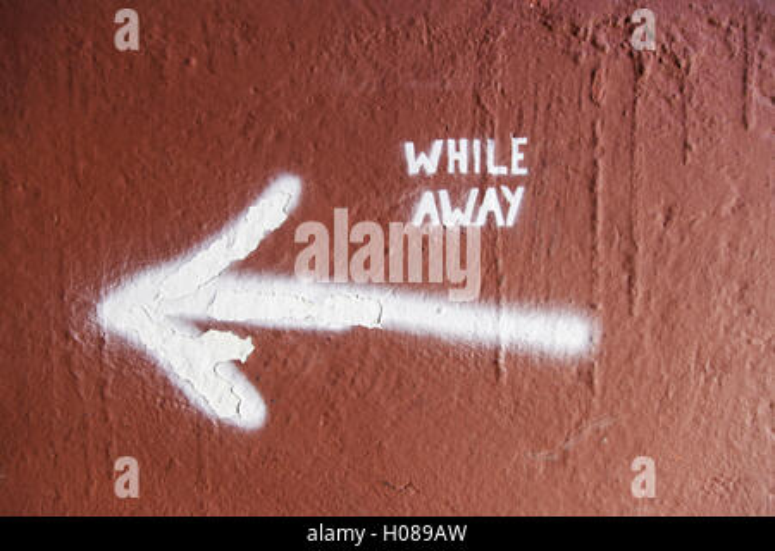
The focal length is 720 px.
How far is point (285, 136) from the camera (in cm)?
55.5
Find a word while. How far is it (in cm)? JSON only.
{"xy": [464, 157], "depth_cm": 55.5}
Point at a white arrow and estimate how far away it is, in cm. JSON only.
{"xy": [291, 307], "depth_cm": 55.6}
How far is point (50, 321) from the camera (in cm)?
55.9
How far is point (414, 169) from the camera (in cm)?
55.6
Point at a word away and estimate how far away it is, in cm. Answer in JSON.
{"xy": [469, 209], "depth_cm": 55.5}
